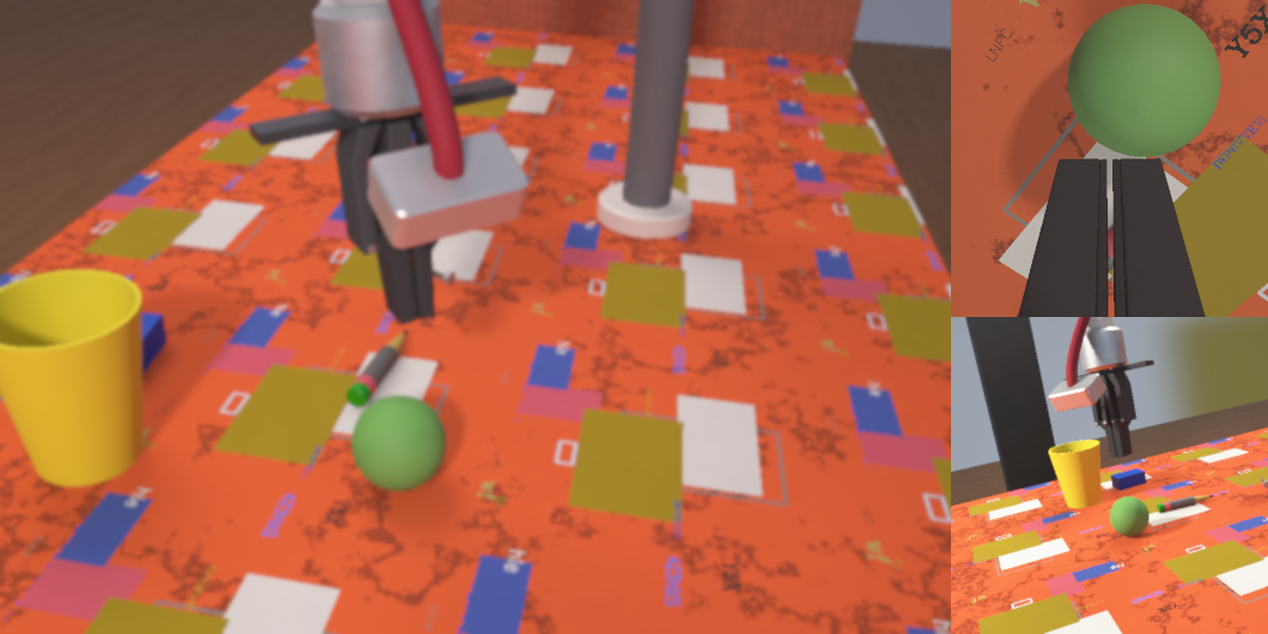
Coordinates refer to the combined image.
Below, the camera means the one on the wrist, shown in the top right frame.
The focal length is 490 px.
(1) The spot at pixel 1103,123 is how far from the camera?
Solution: 6.5 in
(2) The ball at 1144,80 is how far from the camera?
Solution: 6.1 in
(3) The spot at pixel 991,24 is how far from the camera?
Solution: 8.1 in
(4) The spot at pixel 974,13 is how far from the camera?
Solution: 8.0 in
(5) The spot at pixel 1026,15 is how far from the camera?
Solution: 8.0 in
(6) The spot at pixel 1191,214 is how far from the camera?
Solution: 9.5 in
